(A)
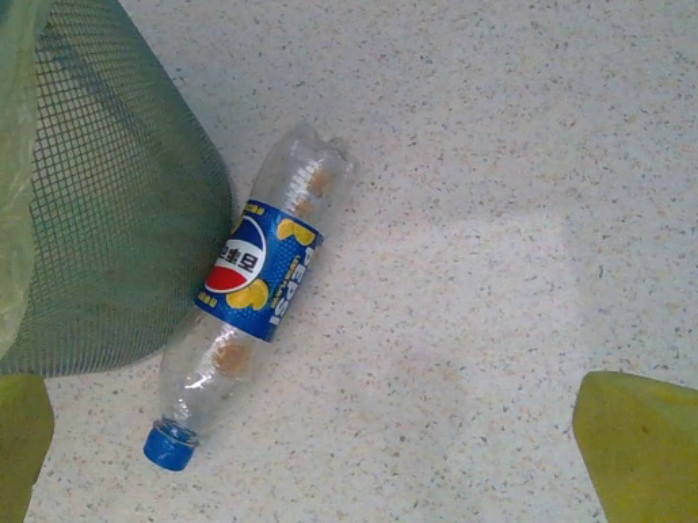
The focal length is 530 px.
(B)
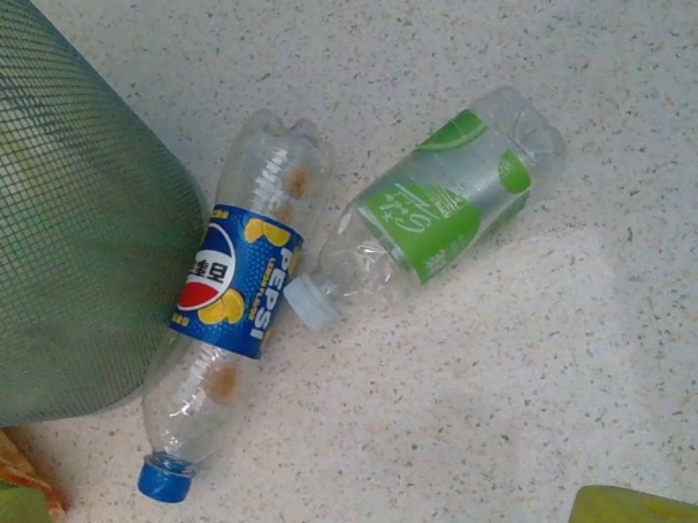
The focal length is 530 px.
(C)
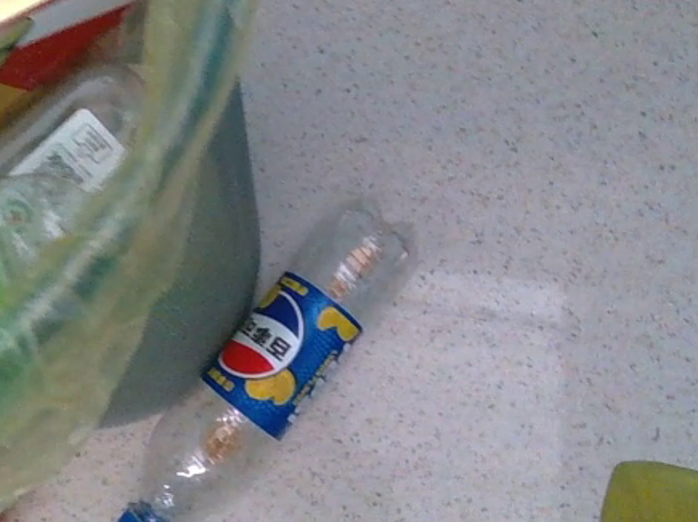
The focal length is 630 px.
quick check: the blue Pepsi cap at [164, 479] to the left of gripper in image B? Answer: yes
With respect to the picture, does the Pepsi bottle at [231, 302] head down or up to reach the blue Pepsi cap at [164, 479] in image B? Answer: down
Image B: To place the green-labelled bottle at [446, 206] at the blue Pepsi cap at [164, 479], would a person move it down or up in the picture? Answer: down
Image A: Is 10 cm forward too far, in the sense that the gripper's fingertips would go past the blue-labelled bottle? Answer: no
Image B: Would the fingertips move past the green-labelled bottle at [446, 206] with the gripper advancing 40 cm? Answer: yes
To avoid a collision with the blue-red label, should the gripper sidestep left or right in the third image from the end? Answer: right
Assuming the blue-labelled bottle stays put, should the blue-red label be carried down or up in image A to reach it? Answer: up
